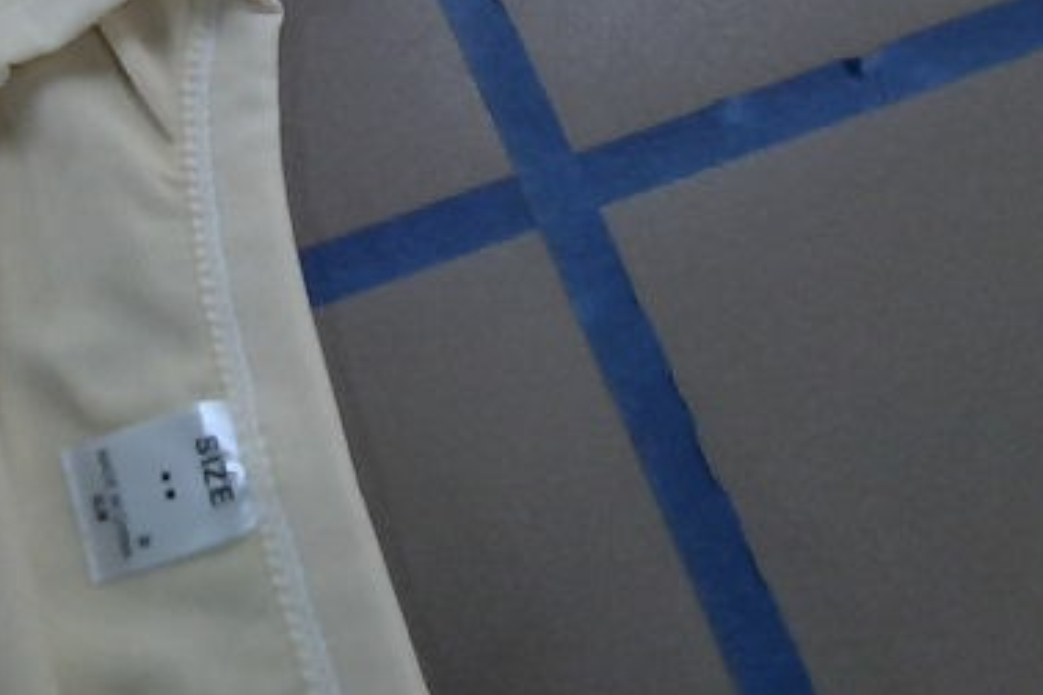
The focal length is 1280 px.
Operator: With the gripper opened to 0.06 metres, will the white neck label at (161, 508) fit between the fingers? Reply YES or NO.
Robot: YES
